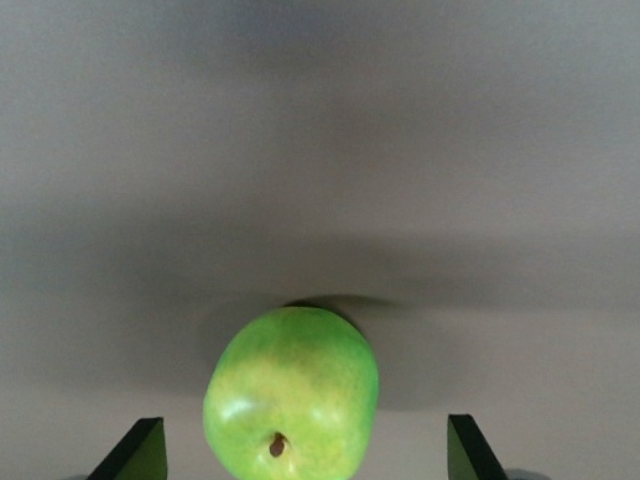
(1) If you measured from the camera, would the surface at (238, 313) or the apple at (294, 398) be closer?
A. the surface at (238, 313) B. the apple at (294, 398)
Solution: B.
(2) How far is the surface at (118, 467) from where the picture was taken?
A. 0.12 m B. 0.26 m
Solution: A.
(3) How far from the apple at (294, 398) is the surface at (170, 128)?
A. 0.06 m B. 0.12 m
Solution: B.
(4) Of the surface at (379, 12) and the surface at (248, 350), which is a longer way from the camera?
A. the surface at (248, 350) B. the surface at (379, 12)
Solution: A.
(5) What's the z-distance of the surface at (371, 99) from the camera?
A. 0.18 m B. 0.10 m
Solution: A.
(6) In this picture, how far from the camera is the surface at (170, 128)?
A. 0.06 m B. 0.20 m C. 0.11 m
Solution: B.
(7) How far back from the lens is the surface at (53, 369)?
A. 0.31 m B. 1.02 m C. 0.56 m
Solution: A.
